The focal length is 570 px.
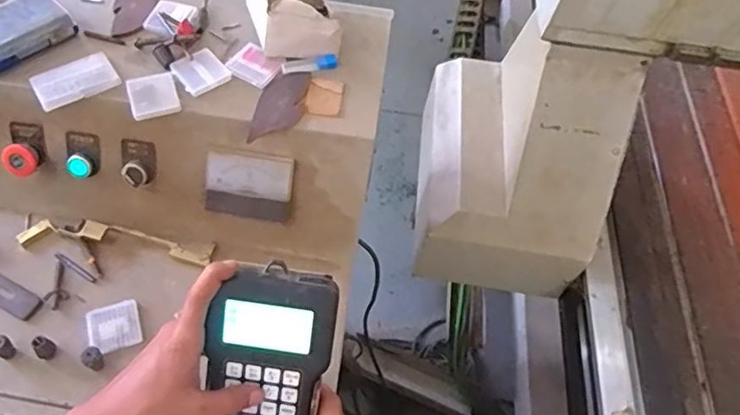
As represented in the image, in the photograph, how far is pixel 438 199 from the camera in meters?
0.946

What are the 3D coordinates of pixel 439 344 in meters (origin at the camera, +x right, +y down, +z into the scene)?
(0.186, 0.380, 1.626)

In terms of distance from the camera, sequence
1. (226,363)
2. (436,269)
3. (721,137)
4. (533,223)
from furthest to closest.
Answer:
(721,137) → (436,269) → (533,223) → (226,363)

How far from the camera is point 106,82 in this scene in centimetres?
61.7

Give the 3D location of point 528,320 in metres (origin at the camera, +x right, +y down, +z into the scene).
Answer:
(0.375, 0.271, 1.430)

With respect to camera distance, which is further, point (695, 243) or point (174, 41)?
point (695, 243)

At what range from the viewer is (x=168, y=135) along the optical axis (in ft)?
2.062

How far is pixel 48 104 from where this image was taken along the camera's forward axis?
1.929 ft

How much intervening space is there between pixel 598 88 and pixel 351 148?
1.412 feet

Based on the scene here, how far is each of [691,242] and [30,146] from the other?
1042 mm

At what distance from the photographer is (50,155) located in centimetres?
65.2

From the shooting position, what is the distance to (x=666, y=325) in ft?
3.049

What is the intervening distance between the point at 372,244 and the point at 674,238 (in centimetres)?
95.1

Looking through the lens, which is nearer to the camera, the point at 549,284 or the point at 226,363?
the point at 226,363

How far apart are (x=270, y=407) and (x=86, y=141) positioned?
1.264ft

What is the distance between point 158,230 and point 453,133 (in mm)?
537

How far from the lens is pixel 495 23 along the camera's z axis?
7.683 ft

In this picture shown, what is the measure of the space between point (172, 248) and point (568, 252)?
600 millimetres

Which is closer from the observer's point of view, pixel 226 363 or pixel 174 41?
pixel 226 363

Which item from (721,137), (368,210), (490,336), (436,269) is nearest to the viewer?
(436,269)

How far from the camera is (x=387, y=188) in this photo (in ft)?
6.331

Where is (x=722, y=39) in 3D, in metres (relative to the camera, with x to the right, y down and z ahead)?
(0.455, -0.220, 0.780)

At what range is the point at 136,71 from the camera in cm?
65.1
